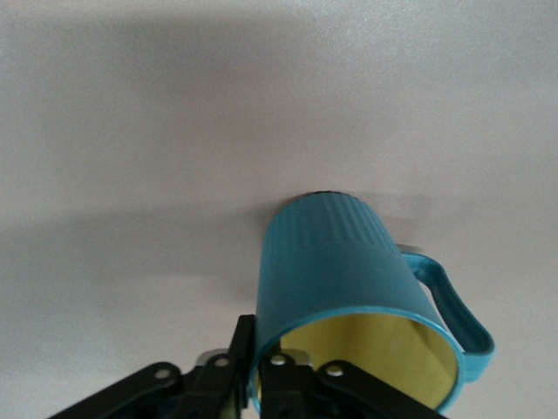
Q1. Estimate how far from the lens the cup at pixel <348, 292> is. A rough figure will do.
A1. around 12 centimetres

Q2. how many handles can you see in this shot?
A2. one

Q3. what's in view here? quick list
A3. blue mug, black gripper, pale plain surface

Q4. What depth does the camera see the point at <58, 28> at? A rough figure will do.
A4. around 15 centimetres

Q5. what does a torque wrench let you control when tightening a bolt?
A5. how much torque is applied

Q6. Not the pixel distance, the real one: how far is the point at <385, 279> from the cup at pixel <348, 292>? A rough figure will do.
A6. around 2 centimetres

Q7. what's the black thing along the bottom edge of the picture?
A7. It's the gripper, with its black jointed fingers and silver screws.

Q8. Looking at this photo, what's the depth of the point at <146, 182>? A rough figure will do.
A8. around 19 centimetres

